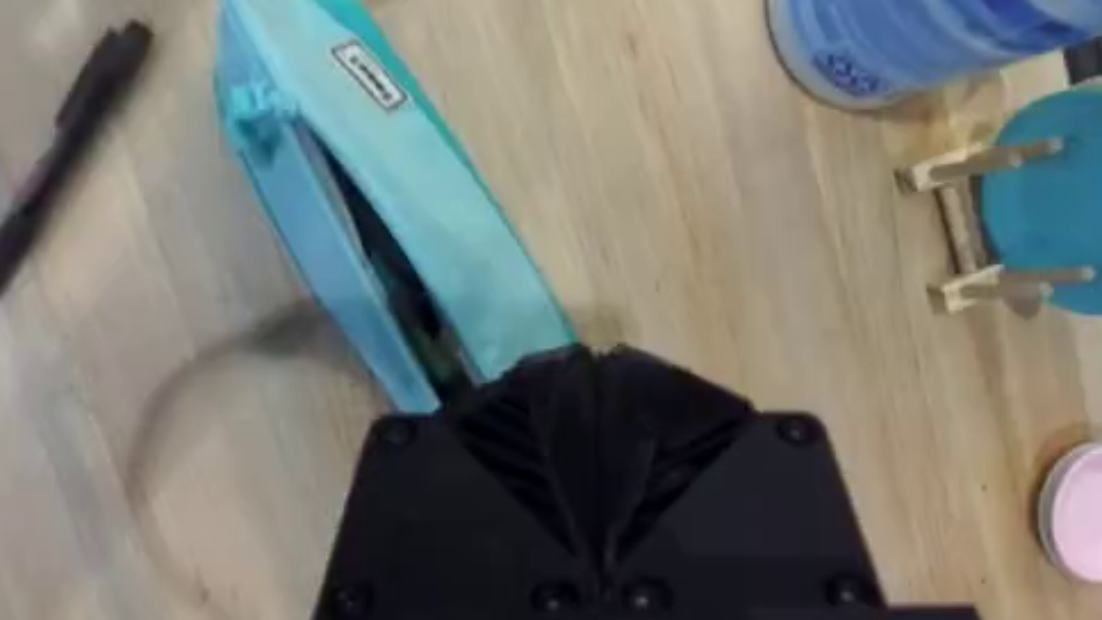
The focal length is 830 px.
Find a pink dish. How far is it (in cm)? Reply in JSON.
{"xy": [1098, 514], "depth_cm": 48.3}
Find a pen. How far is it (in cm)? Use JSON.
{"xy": [112, 67], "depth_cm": 34.7}
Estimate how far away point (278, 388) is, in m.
0.377
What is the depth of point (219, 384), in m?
0.370
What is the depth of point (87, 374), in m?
0.356
